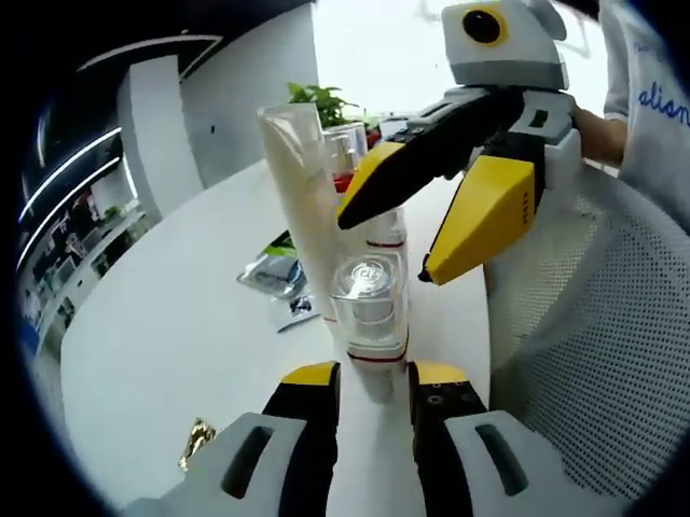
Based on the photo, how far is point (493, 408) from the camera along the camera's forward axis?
135mm

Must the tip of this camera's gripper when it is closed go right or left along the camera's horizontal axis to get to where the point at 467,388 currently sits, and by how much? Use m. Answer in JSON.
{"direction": "right", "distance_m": 0.042}

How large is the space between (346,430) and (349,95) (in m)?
2.389

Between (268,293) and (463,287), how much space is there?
22.5cm

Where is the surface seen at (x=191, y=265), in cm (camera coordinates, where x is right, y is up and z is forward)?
(-33.5, 0.0, 34.0)

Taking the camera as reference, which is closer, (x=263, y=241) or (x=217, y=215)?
(x=263, y=241)

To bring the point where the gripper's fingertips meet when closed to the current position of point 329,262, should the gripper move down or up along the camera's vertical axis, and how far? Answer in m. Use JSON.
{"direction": "up", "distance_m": 0.052}

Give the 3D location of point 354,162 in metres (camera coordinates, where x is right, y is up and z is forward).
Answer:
(-0.010, 0.076, 0.157)

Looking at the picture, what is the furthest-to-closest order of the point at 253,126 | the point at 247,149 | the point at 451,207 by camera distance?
the point at 247,149 > the point at 253,126 > the point at 451,207

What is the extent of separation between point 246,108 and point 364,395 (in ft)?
9.550

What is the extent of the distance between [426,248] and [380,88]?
212.8 cm

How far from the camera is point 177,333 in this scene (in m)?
0.214

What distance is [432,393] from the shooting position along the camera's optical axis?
0.074 metres

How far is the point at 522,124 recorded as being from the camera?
6.7 cm

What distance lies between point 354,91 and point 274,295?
223.9 centimetres

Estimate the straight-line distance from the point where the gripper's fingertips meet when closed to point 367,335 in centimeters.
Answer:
4.1

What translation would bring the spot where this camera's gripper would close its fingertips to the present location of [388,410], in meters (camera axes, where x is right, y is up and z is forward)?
(0.018, -0.058, 0.020)

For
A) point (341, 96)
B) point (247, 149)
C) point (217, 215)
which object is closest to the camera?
point (217, 215)

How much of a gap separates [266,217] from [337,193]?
1.155 feet

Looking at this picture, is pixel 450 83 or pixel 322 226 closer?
pixel 322 226

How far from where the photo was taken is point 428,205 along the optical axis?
395mm

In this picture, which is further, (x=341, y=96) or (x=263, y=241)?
(x=341, y=96)

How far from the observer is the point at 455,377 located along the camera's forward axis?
3.27 inches

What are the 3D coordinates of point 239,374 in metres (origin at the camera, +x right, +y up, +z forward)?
(-0.121, -0.104, 0.175)

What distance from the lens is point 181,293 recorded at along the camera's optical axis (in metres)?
0.278

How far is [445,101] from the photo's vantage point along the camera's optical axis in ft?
0.362

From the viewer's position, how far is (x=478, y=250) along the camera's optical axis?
0.203ft
